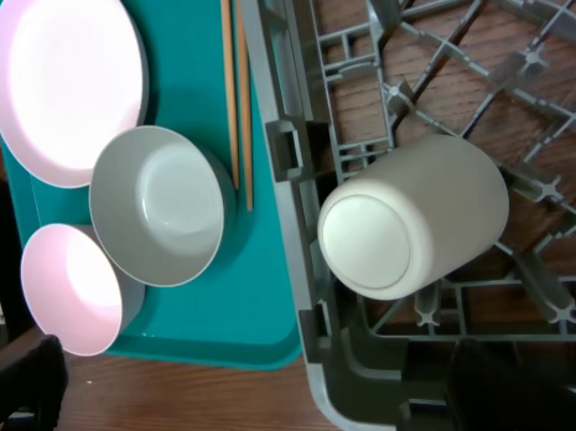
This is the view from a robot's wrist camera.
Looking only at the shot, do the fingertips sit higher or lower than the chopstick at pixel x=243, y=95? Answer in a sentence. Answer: In the shot, the fingertips appear lower than the chopstick at pixel x=243, y=95.
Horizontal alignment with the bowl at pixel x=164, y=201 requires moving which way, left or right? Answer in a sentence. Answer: Relative to my fingers, the bowl at pixel x=164, y=201 is on my left.
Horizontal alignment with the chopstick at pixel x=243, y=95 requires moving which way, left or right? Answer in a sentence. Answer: Relative to my fingers, the chopstick at pixel x=243, y=95 is on my left.
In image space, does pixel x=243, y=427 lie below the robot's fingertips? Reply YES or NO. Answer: YES.
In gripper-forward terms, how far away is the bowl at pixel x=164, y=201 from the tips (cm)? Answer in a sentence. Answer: The along-axis distance from the fingertips to the bowl at pixel x=164, y=201 works out to 24.3 cm.
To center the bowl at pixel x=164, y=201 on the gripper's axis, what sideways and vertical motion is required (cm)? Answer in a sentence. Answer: Aligning the claw with the bowl at pixel x=164, y=201 in gripper coordinates takes 7.9 cm left and 6.3 cm down.
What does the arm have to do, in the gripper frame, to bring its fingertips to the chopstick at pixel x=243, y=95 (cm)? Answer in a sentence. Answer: The TCP reaches the chopstick at pixel x=243, y=95 after a tool-frame translation of 1.1 cm left, 2.5 cm up and 23.5 cm forward.
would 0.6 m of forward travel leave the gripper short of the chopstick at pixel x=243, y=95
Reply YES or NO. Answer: NO
